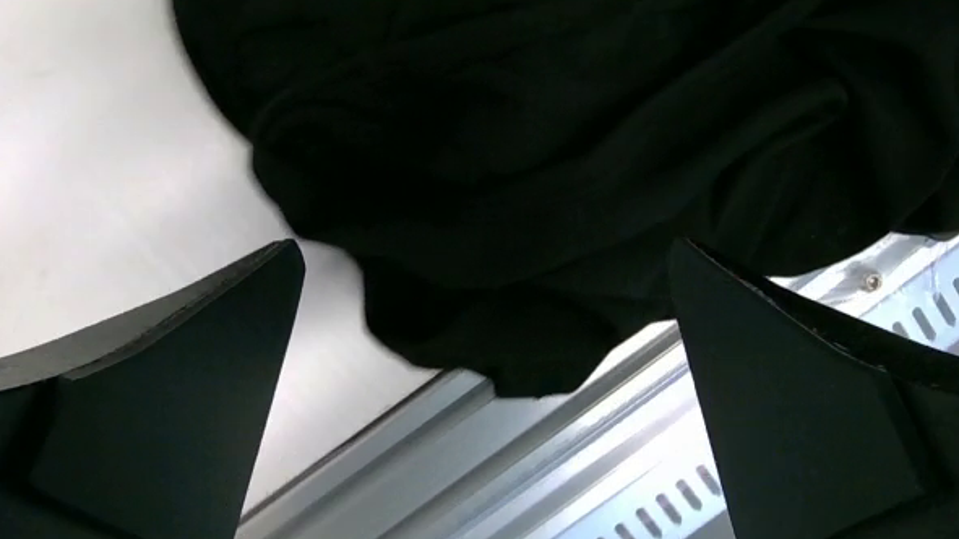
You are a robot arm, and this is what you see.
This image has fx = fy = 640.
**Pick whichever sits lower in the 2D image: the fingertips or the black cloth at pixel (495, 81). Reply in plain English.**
In the 2D image, the fingertips appear lower than the black cloth at pixel (495, 81).

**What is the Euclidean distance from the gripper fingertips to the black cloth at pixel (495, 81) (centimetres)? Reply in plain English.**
The Euclidean distance from the gripper fingertips to the black cloth at pixel (495, 81) is 7.2 centimetres.

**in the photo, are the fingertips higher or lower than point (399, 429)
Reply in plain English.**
In the photo, the fingertips appear higher than point (399, 429).

